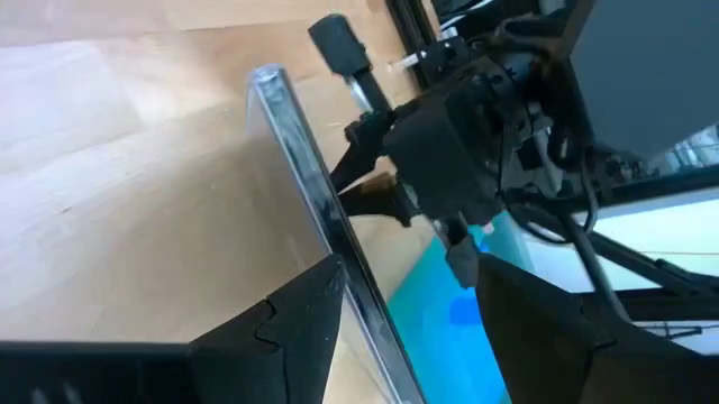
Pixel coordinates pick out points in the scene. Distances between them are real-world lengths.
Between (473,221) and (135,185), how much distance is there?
16.6 centimetres

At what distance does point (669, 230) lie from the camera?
268.8 cm

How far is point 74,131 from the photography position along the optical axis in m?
0.161

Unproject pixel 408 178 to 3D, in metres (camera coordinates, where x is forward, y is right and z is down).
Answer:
(0.171, 0.021, -0.013)

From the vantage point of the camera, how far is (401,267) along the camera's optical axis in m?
0.349

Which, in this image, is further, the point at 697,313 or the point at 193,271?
the point at 697,313

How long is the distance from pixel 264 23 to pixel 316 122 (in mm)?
83

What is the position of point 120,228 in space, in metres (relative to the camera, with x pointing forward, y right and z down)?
(0.167, -0.112, 0.010)

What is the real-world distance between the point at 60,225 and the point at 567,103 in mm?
217

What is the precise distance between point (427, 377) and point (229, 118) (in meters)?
0.244

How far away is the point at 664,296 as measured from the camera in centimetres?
46.4

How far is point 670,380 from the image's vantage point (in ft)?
0.138

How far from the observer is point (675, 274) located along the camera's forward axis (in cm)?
44.9

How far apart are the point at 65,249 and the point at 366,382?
0.212 meters

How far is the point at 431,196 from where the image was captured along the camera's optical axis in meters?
0.174

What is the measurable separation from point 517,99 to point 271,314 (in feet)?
0.499

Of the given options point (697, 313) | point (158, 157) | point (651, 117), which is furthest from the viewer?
point (697, 313)

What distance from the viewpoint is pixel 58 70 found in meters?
0.161

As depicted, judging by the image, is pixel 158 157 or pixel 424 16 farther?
pixel 424 16

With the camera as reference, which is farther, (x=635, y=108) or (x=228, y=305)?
(x=228, y=305)

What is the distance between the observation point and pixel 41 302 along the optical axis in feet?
0.459

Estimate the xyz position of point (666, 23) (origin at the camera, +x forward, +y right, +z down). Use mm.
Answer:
(126, 106, -64)

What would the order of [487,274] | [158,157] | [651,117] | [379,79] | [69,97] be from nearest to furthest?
[487,274] → [651,117] → [69,97] → [158,157] → [379,79]
